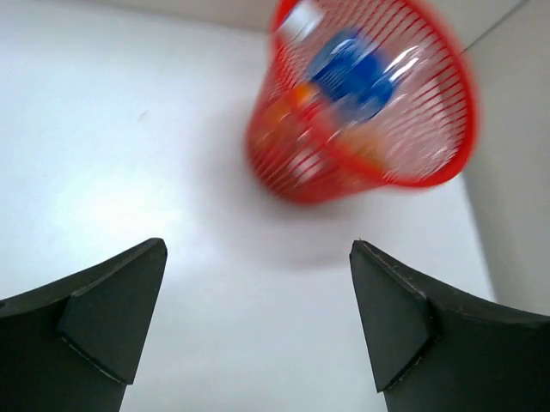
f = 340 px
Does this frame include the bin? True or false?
true
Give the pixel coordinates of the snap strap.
I can't answer that: there isn't a snap strap in the photo.
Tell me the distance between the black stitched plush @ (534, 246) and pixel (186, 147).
No black stitched plush in view, so I can't say.
